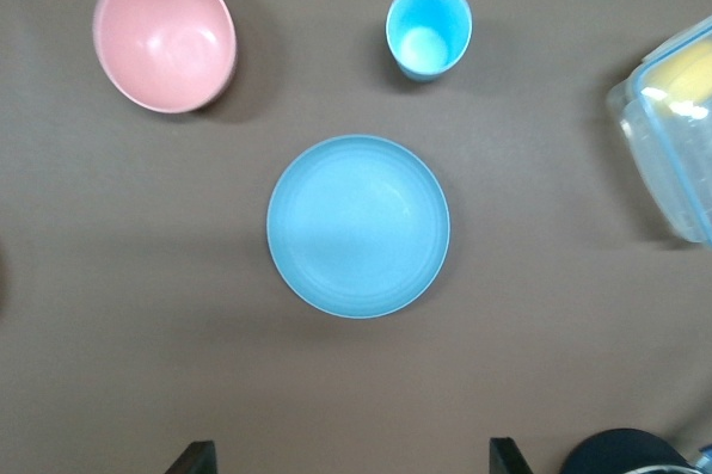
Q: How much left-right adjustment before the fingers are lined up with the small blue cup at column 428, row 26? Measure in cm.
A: 6 cm to the right.
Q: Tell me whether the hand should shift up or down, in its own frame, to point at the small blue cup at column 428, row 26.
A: Up.
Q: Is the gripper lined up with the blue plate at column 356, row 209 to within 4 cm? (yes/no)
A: No.
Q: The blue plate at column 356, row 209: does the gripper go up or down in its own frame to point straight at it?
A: Up.
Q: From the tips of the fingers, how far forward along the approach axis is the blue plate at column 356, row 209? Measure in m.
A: 0.37 m.
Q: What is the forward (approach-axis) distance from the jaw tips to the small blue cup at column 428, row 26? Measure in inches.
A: 14 in.
